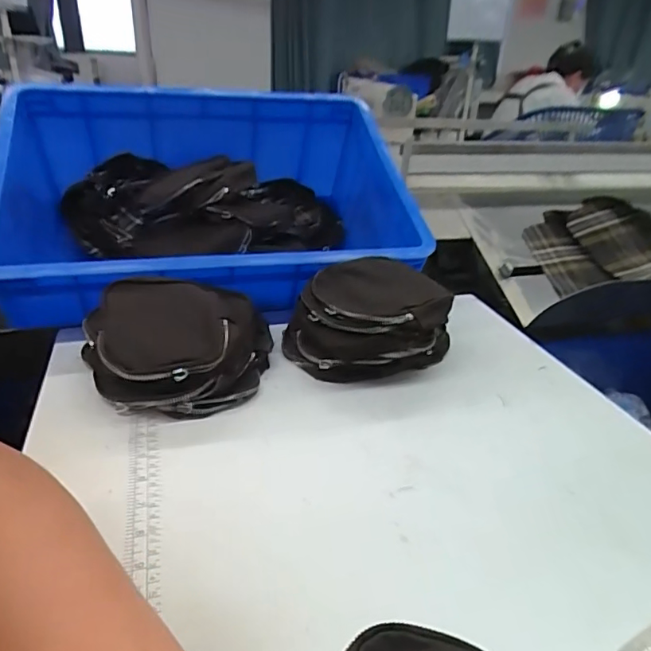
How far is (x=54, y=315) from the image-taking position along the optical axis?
548 millimetres

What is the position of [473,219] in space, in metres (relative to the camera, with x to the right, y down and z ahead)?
(0.290, -0.207, 0.984)

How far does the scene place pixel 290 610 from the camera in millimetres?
356

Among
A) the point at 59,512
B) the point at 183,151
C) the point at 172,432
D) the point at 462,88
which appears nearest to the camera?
the point at 59,512

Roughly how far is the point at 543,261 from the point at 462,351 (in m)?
0.494

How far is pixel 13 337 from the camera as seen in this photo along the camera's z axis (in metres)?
0.555

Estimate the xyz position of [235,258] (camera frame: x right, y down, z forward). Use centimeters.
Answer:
(-10.0, -7.5, 56.1)

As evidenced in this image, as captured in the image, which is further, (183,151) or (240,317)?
(183,151)

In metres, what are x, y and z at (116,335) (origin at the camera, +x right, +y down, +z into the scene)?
(-0.181, 0.009, 0.438)

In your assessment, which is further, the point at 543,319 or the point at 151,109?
the point at 543,319

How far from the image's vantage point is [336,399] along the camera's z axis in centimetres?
47.1

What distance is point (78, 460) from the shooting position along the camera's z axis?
15.48 inches

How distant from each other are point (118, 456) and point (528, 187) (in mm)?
1091

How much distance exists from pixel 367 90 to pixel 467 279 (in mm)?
1412

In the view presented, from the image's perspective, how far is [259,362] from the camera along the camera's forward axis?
0.502m

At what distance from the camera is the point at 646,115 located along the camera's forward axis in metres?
2.306

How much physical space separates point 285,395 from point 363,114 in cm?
53.7

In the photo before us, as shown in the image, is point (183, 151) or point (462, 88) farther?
point (462, 88)

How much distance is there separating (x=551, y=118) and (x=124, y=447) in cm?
180.4

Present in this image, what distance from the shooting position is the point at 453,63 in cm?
217.7

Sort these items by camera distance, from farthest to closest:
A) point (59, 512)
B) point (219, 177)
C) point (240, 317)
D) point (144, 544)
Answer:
point (219, 177)
point (240, 317)
point (144, 544)
point (59, 512)

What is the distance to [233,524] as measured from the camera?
37.4 centimetres

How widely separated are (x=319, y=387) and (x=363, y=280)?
0.407 feet
